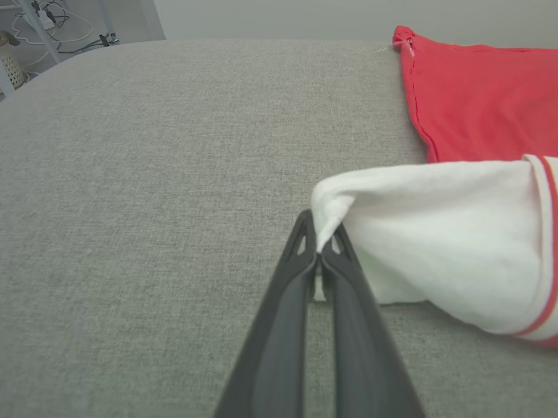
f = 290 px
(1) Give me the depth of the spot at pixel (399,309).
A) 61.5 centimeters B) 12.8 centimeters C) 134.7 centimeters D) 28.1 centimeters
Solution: B) 12.8 centimeters
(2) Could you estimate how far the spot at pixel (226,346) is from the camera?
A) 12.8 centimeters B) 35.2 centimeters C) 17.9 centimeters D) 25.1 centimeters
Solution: A) 12.8 centimeters
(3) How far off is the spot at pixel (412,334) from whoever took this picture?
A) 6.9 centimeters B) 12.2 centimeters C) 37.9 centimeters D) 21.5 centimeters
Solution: B) 12.2 centimeters
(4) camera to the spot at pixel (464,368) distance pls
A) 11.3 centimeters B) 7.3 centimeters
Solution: A) 11.3 centimeters
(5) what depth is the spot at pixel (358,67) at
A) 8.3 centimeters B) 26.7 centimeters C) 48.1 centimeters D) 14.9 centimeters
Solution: B) 26.7 centimeters
